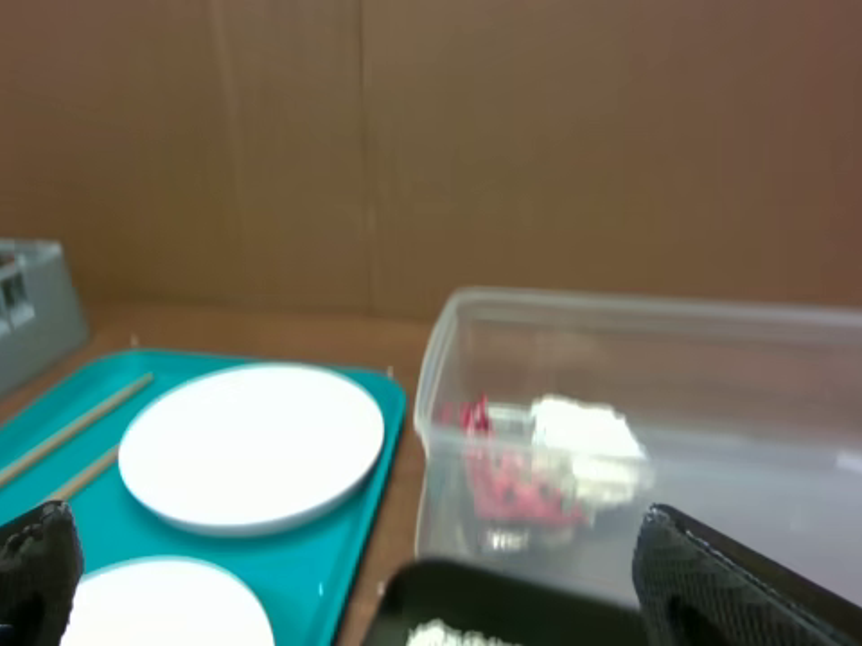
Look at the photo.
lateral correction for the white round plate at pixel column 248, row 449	left by 78mm
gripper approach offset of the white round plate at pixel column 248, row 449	274mm
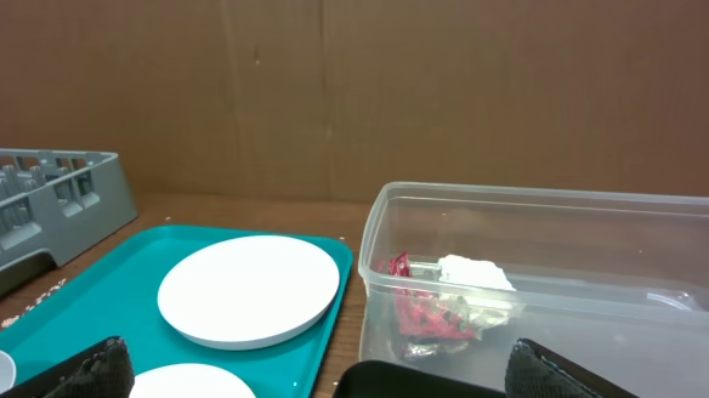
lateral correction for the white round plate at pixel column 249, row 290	left by 74mm
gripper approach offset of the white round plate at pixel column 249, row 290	275mm
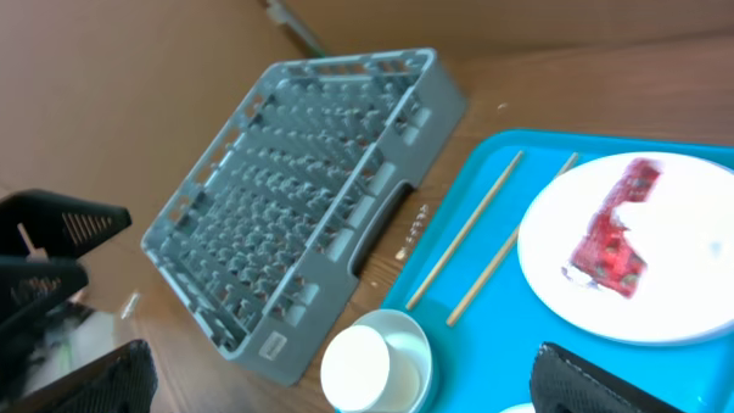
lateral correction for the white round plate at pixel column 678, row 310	right by 267mm
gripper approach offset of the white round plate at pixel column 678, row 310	183mm
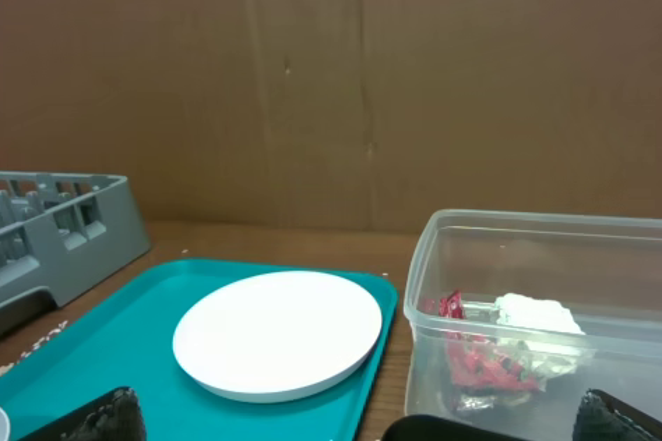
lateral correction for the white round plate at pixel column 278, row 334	left by 74mm
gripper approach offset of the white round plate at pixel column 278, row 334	275mm
